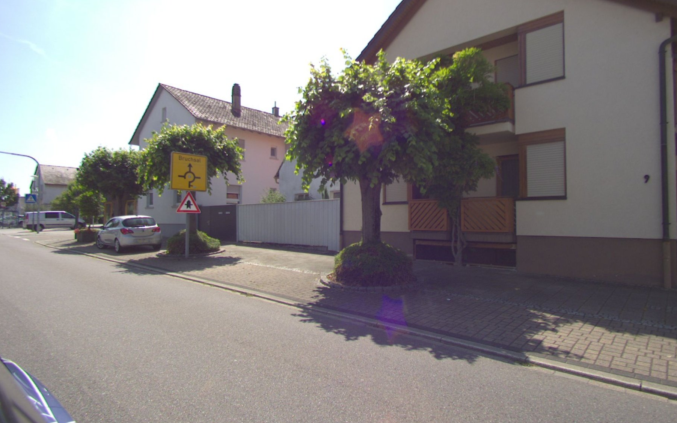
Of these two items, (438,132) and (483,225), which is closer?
(438,132)

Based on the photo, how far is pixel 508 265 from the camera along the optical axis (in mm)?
9691

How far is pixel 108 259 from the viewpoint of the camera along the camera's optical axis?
13.3 meters

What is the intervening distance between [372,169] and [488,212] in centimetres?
341

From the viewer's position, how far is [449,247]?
12.0 metres

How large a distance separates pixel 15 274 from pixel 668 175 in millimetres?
14811

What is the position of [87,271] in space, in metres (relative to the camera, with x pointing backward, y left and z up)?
(-9.97, 6.71, -1.56)

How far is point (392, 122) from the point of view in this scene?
22.7 feet

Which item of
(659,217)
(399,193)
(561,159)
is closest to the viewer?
(659,217)

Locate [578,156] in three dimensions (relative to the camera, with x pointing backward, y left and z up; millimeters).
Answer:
(-8660, -5504, 1226)

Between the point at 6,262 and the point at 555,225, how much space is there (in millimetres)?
15685

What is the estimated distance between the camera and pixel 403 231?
11.7 m

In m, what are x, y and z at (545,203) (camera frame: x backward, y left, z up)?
(-9.10, -5.00, 0.19)

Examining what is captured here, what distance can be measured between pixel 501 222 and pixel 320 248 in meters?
6.86

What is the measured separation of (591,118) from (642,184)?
1.74 metres

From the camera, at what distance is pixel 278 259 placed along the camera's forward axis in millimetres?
12213

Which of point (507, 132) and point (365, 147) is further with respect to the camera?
point (507, 132)

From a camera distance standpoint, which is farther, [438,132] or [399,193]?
[399,193]

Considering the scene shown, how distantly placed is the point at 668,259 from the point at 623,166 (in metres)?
2.00

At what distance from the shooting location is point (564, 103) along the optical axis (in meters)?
8.89

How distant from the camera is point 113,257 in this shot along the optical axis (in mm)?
13743

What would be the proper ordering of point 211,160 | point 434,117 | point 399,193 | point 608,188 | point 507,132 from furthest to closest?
point 211,160 > point 399,193 > point 507,132 > point 608,188 > point 434,117

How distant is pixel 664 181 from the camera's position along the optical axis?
25.2 feet
